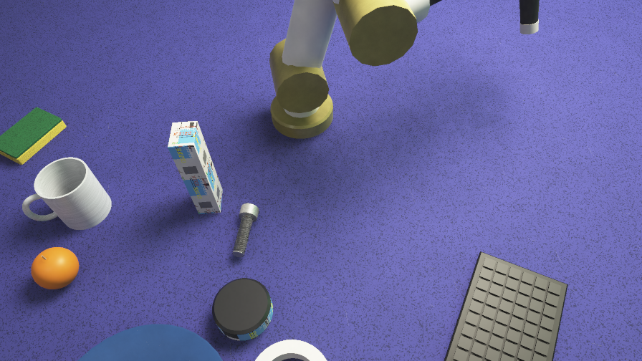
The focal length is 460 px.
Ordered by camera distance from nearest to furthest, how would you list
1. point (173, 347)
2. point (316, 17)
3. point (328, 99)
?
point (173, 347)
point (316, 17)
point (328, 99)

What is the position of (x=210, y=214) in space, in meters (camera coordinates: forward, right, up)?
(0.803, -0.192, -0.059)

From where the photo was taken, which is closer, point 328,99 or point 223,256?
point 223,256

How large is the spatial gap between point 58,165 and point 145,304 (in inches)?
11.07

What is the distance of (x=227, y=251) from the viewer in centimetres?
75.8

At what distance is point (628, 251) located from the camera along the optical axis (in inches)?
28.60

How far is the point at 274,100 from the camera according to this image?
91.7cm

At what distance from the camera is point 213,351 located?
2.112 ft

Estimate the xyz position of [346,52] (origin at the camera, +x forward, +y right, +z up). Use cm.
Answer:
(105.1, 5.8, 29.0)

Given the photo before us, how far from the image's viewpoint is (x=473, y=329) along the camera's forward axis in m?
0.648

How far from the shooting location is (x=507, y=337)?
2.098 feet

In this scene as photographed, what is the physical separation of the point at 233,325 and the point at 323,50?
0.460 metres

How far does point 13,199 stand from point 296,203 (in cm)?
51.6

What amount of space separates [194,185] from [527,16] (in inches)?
24.56

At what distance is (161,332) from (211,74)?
0.578 m

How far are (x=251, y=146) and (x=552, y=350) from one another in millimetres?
598

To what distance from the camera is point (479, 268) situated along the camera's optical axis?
2.314ft

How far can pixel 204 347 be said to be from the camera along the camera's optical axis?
0.649 m

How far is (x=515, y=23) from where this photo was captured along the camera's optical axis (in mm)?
1087

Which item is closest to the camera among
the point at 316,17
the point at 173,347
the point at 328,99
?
the point at 173,347

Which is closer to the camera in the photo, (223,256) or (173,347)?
(173,347)

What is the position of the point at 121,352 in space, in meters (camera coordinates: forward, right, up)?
(0.655, -0.282, -0.242)
